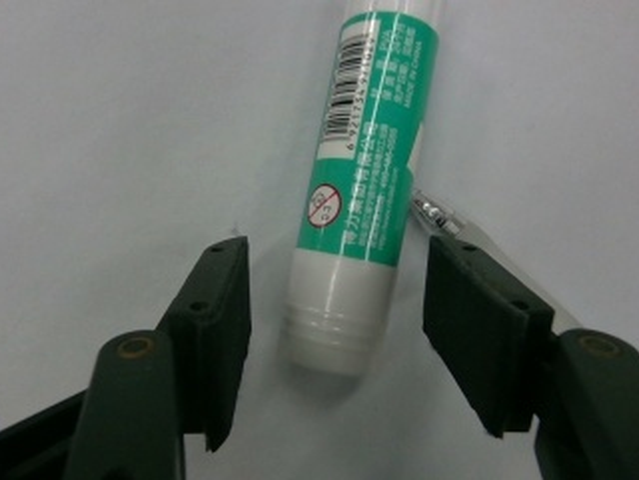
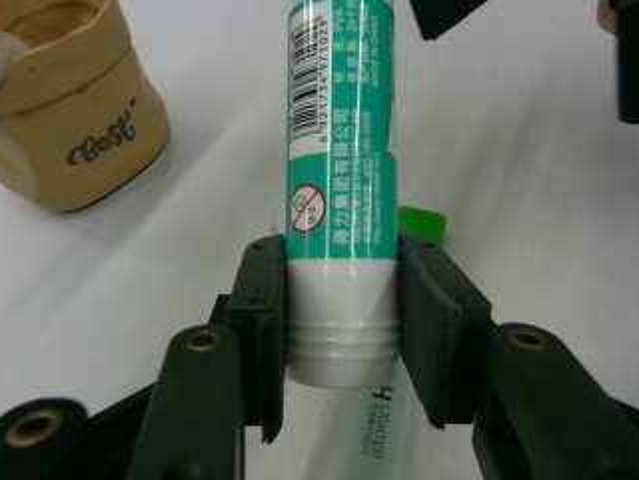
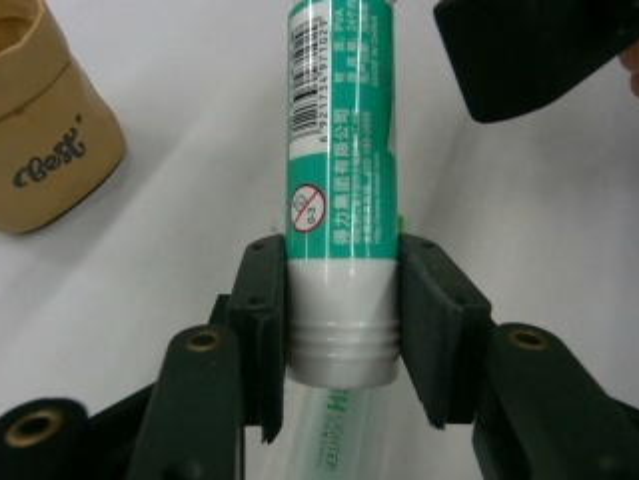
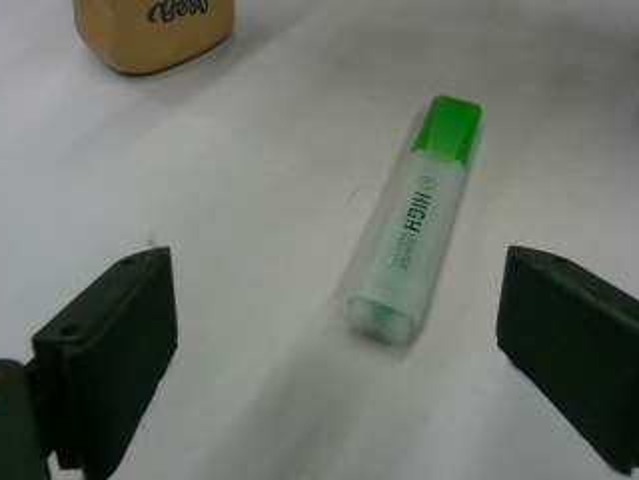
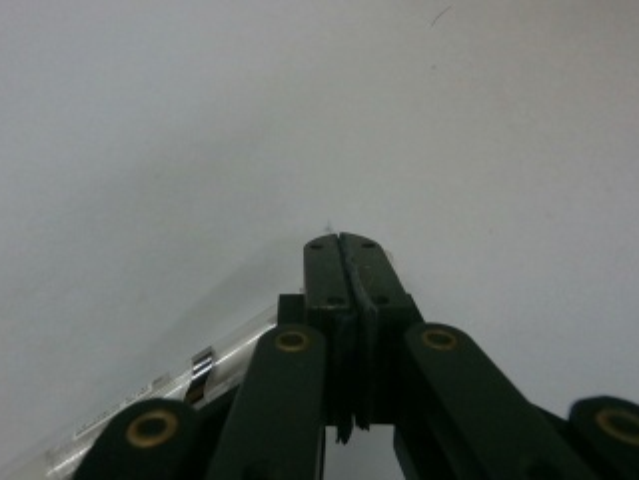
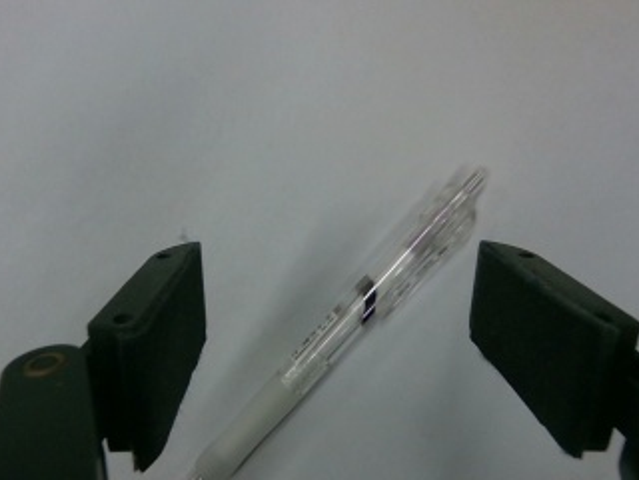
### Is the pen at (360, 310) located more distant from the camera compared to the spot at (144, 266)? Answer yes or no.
yes

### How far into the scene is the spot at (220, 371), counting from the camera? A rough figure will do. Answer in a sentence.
In camera coordinates, the spot at (220, 371) has a depth of 0.14 m.

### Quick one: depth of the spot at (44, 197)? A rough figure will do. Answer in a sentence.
By my estimate, the spot at (44, 197) is 0.15 m from the camera.

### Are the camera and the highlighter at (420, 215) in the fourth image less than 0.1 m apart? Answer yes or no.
no

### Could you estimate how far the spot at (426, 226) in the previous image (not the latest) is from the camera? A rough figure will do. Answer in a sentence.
The camera's distance to the spot at (426, 226) in the previous image (not the latest) comes out to 0.13 m.

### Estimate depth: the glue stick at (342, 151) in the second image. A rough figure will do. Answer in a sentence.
The depth of the glue stick at (342, 151) in the second image is 0.08 m.

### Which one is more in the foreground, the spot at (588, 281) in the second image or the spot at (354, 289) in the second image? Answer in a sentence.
Between the spot at (588, 281) in the second image and the spot at (354, 289) in the second image, the lens is nearest to the spot at (354, 289) in the second image.

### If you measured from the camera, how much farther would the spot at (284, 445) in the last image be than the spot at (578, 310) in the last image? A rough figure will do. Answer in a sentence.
The spot at (284, 445) in the last image is more remote from the camera than the spot at (578, 310) in the last image by 0.07 m.

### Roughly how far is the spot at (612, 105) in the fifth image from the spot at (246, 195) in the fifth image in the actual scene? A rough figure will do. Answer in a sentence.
A string stretched from the spot at (612, 105) in the fifth image to the spot at (246, 195) in the fifth image would measure 0.13 m.

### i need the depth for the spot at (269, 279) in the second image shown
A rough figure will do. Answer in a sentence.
The estimated depth of the spot at (269, 279) in the second image shown from the camera is 0.07 m.

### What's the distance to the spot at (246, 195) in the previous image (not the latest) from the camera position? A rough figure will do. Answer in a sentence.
In camera coordinates, the spot at (246, 195) in the previous image (not the latest) has a depth of 0.13 m.

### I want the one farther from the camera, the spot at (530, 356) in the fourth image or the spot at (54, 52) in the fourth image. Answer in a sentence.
Between the spot at (530, 356) in the fourth image and the spot at (54, 52) in the fourth image, the one lying at greater depth is the spot at (54, 52) in the fourth image.

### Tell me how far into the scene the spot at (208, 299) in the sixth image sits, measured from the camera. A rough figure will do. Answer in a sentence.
The distance from the camera to the spot at (208, 299) in the sixth image is 0.15 m.

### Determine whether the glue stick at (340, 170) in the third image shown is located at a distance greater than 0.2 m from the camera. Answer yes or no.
no

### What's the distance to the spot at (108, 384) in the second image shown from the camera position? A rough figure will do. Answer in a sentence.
Looking through the camera, the spot at (108, 384) in the second image shown is about 0.16 m away.

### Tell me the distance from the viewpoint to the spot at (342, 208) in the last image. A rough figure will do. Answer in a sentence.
The spot at (342, 208) in the last image is at a depth of 0.15 m.

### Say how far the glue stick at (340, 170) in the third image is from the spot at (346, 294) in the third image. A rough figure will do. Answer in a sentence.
The vector from the glue stick at (340, 170) in the third image to the spot at (346, 294) in the third image has a length of 0.02 m.

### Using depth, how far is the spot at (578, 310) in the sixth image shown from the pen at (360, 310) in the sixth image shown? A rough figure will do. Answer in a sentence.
The spot at (578, 310) in the sixth image shown and the pen at (360, 310) in the sixth image shown are 0.08 m apart.

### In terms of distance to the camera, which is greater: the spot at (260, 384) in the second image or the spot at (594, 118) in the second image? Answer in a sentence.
For the spot at (260, 384) in the second image versus the spot at (594, 118) in the second image, the deeper object is the spot at (594, 118) in the second image.

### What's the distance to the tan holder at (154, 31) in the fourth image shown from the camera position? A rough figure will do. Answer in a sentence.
The tan holder at (154, 31) in the fourth image shown is at a depth of 0.20 m.

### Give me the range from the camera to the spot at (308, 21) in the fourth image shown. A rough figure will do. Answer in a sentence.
By my estimate, the spot at (308, 21) in the fourth image shown is 0.26 m from the camera.

